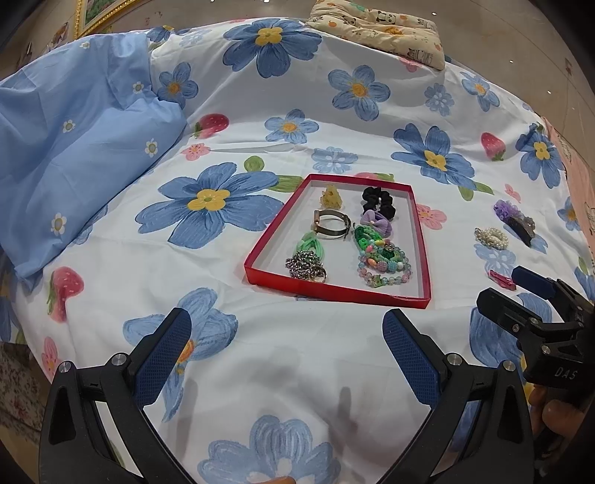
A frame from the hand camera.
I need to know which of pixel x=303, y=327 and pixel x=292, y=91 is farther from the camera.
A) pixel x=303, y=327 B) pixel x=292, y=91
-> B
How far does the camera sit from pixel x=205, y=392?
A) 14 cm B) 8 cm
-> A
Who's farther from the camera here, pixel x=280, y=247 or pixel x=382, y=154?
A) pixel x=382, y=154 B) pixel x=280, y=247
-> A
Please tell me whether pixel x=349, y=258 or pixel x=381, y=317 is farther from the camera.
A) pixel x=381, y=317 B) pixel x=349, y=258
-> B
